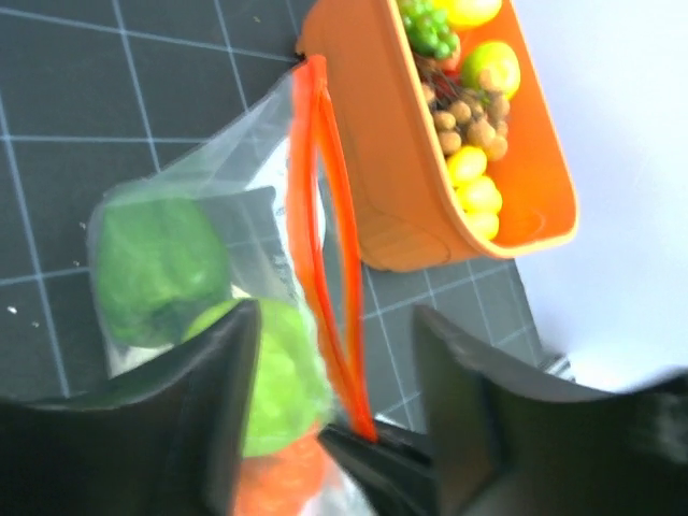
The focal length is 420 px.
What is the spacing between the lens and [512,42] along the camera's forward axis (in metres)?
0.555

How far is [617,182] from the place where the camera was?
638 mm

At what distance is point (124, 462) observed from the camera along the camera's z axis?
0.187ft

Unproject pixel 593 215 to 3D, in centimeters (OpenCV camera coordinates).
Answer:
(39.8, -7.2, 67.0)

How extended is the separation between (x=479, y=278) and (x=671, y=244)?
10.73 inches

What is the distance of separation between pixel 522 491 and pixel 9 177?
37.7cm

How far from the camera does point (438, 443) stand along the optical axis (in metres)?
0.111

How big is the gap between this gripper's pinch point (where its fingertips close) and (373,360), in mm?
346

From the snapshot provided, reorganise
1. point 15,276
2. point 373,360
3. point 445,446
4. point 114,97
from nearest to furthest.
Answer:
1. point 445,446
2. point 15,276
3. point 114,97
4. point 373,360

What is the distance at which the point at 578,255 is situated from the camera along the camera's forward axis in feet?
2.285

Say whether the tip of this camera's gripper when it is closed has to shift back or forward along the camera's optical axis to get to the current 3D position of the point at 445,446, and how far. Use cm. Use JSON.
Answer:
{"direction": "back", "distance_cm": 4.6}

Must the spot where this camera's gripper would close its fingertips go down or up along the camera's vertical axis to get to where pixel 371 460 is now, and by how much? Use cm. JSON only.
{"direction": "down", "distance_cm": 5.8}

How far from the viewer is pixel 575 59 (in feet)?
2.133

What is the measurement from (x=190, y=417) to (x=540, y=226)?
54.5cm

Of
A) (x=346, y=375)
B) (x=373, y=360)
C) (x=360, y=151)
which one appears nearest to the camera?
(x=346, y=375)

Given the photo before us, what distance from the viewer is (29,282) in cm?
29.9

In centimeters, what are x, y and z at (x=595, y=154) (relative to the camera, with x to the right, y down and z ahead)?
(39.1, -16.6, 65.4)

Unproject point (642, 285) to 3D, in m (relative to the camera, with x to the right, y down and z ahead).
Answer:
(0.455, 0.038, 0.639)

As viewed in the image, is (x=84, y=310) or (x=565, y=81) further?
(x=565, y=81)

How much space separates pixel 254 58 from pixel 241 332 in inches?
17.35

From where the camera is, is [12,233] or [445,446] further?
[12,233]

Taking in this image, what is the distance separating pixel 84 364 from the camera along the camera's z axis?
307 mm

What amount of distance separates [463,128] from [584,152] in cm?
34.0

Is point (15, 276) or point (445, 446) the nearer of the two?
point (445, 446)

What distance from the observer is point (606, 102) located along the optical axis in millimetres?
630

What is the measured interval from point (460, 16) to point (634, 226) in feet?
1.321

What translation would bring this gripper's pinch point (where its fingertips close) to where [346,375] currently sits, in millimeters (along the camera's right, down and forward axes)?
(4, 26, 12)
